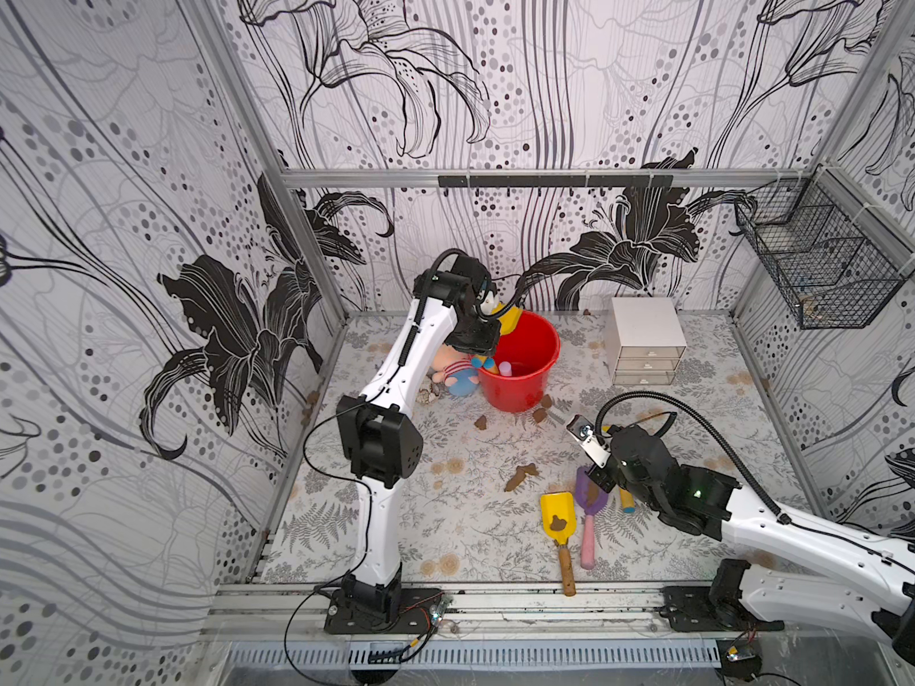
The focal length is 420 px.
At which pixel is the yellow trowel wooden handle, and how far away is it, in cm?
(559, 509), 86.3 cm
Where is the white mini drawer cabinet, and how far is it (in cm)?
(647, 342), 97.3 cm
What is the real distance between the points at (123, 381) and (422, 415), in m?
0.55
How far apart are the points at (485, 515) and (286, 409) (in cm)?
54.5
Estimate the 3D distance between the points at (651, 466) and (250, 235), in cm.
87.9
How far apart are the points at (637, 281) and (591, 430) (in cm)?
68.4
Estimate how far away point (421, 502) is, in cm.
88.7
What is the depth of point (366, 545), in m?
0.62
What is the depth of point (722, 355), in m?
1.13
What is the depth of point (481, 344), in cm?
77.8
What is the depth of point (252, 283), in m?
0.86
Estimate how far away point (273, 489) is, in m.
0.95
